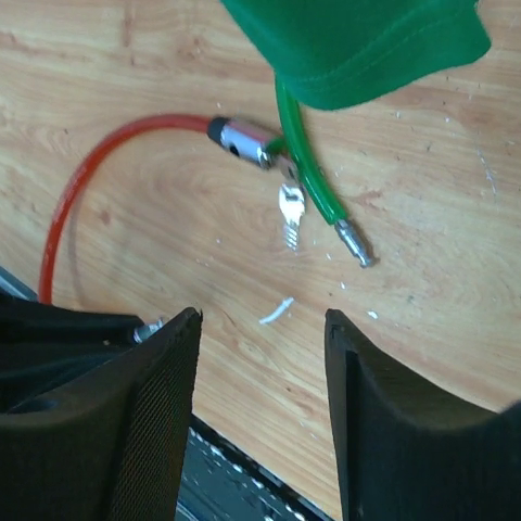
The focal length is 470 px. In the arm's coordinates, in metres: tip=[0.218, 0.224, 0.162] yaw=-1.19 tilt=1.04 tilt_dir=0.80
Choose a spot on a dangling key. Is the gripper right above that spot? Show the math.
Dangling key: pixel (291, 192)
Where the gripper would land: (416, 299)
Error right in the picture ≈ -0.084 m
Error up in the picture ≈ 0.070 m
Picture right, in the arm's axes = (cos(yaw), sin(yaw)) = (cos(-1.19), sin(-1.19)) = (0.372, -0.928)
Picture up, in the arm's axes = (-sin(yaw), cos(yaw)) = (0.928, 0.372)
Move = error right · picture right + error up · picture up = -0.084 · (0.372, -0.928) + 0.070 · (0.928, 0.372) = (0.034, 0.104) m
Goal = tip + move = (0.218, 0.224) + (0.034, 0.104) = (0.252, 0.328) m
Length of the move = √(0.034² + 0.104²) = 0.109 m
Lined up (within 0.02 m)? 0.109 ≥ 0.02, so no
